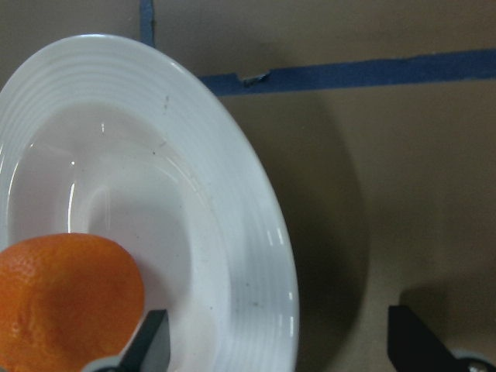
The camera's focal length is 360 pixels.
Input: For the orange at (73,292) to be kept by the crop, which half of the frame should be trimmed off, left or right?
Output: Right.
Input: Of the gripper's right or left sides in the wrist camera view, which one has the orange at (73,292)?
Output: Left.
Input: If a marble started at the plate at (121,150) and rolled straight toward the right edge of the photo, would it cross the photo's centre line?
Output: Yes.
